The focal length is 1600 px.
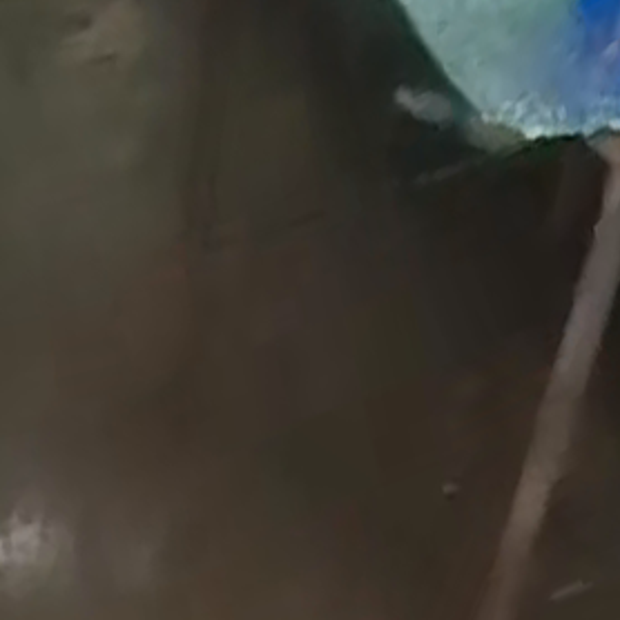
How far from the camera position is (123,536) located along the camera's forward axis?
70.40 inches

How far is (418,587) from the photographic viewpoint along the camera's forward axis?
163.7cm

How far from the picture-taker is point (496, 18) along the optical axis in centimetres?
107.9

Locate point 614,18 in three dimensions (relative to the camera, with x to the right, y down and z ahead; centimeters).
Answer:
(19.7, -18.9, 104.0)

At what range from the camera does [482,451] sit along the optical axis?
165.8 cm

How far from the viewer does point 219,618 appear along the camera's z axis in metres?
1.68

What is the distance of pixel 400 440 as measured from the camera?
1.80m

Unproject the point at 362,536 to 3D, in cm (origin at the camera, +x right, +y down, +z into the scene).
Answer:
(5.5, 23.7, 168.5)

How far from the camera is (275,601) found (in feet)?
5.53

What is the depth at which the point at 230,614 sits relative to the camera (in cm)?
168.1

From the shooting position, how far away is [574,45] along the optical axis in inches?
41.85

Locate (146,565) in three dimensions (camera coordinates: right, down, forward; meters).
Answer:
(-0.182, 0.283, 1.776)
